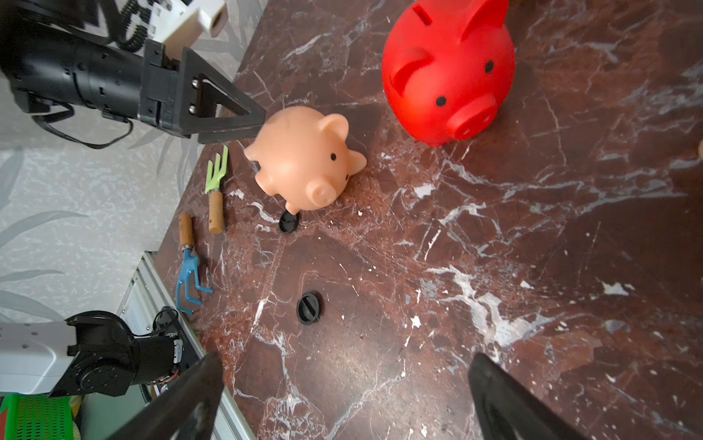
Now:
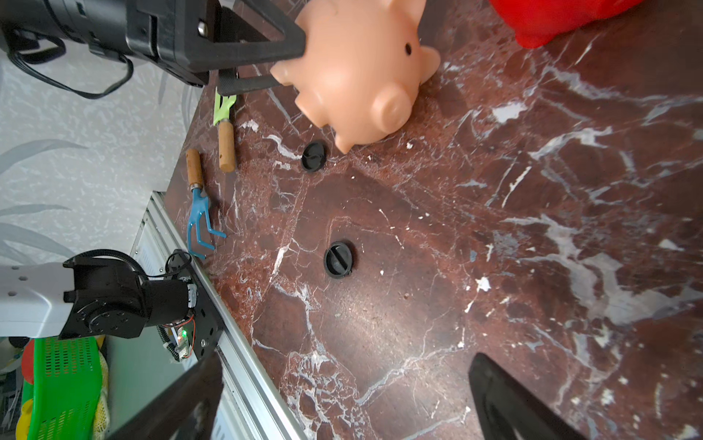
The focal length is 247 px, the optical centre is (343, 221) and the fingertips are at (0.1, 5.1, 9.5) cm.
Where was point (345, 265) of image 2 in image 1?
[314, 312]
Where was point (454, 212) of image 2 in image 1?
[393, 265]
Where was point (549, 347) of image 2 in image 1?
[462, 369]
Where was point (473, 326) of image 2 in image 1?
[411, 357]
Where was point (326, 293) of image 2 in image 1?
[299, 339]
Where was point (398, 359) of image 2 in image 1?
[357, 393]
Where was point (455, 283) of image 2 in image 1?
[397, 323]
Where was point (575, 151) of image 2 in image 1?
[466, 219]
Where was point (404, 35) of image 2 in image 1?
[330, 148]
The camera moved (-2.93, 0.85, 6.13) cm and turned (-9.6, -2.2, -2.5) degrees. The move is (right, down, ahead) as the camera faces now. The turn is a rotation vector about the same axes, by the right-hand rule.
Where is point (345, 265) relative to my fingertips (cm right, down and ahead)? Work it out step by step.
Same point in image 1: (314, 312)
Lens distortion: small
With the camera's turn undone = (314, 312) rotated by (9.6, 2.2, 2.5) degrees = (322, 266)
Shift in x = 322 - 345 = -23 px
Pixels from centre = 322 - 343 = -21 px
Depth = (focal length * move right - pixels from centre * move ahead) / shift = (247 * (-2.93) - (-21) * 6.13) / (-23) = (-723.71 - (-128.73)) / (-23) = -594.98 / (-23) = 25.9 cm
Right of the camera ≈ 0.2 cm
Down from the camera ≈ 4.2 cm
From the fingertips = (right, down, depth) - fingertips = (0.2, 4.2, 25.9) - (0.1, 5.1, 9.5) = (0.1, -0.9, 16.4) cm
If I closed now, would that point be between the fingertips? no
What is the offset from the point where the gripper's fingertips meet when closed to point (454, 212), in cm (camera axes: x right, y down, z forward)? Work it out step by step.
Same point in image 1: (393, 265)
Lens distortion: small
With the camera's turn undone = (393, 265) rotated by (9.6, 2.2, 2.5) degrees = (401, 226)
Shift in x = 401 - 454 = -53 px
Pixels from centre = 401 - 343 = 58 px
Depth = (focal length * move right - pixels from centre * move ahead) / shift = (247 * (-2.93) - 58 * 6.13) / (-53) = (-723.71 - 355.54) / (-53) = -1079.25 / (-53) = 20.4 cm
Right of the camera = (x - centre x) * depth / focal length = (454 - 343) * 20.4 / 247 = 9.2 cm
Down from the camera = (y - centre y) * depth / focal length = (212 - 221) * 20.4 / 247 = -0.7 cm
From the fingertips = (right, down, depth) - fingertips = (9.2, -0.7, 20.4) - (0.1, 5.1, 9.5) = (9.1, -5.8, 10.9) cm
If I closed now, would that point be between the fingertips? no
